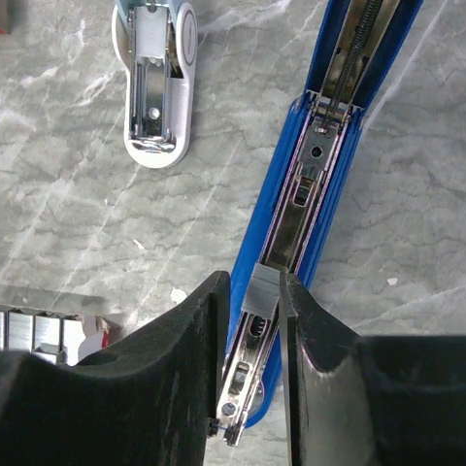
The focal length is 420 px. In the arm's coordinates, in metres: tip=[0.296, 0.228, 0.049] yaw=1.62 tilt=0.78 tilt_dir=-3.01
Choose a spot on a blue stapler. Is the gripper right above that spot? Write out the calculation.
Blue stapler: at (366, 24)
Spot straight below the gripper: (257, 277)
Gap right in the image: about 0.035 m
Gap up in the image: about 0.079 m
Image right, in the arm's axes = (cos(yaw), sin(yaw)) = (cos(1.62), sin(1.62)) = (-0.049, 0.999)
Image up, in the arm's axes = (-sin(yaw), cos(yaw)) = (-0.999, -0.049)
Move = gap right * image right + gap up * image up = 0.035 * (-0.049, 0.999) + 0.079 * (-0.999, -0.049) = (-0.081, 0.031) m
New position = tip + move = (0.296, 0.228) + (-0.081, 0.031) = (0.215, 0.259) m
Distance to move = sqrt((-0.081)^2 + 0.031^2) = 0.087 m
Lined up (within 0.02 m)? 0.087 >= 0.02, so no
